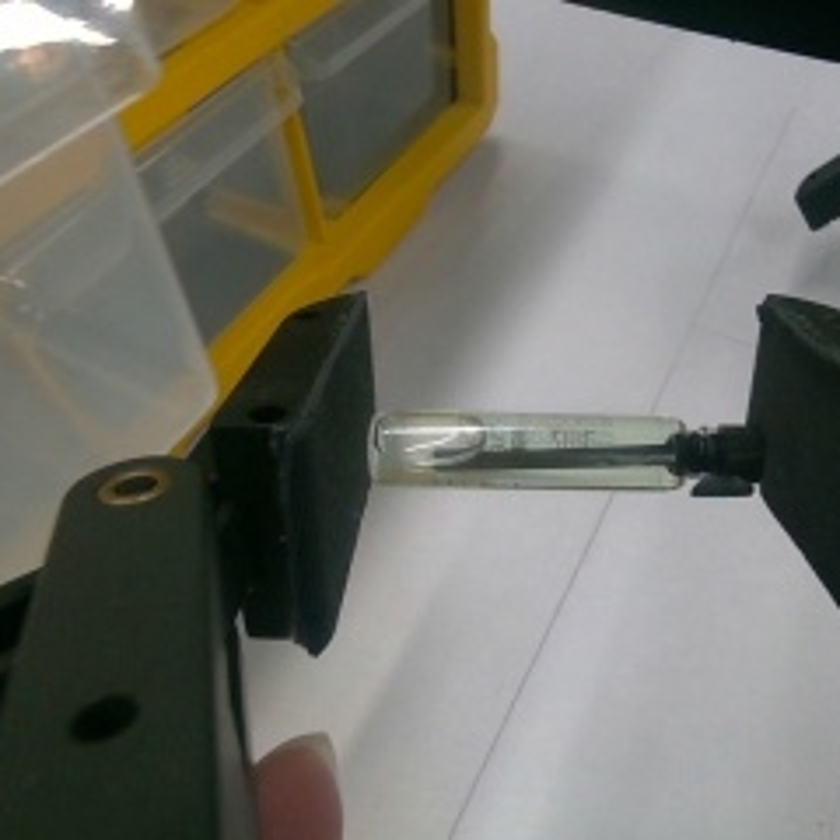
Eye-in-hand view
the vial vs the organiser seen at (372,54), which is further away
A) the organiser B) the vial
A

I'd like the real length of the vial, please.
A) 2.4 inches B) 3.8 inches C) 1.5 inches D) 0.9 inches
C

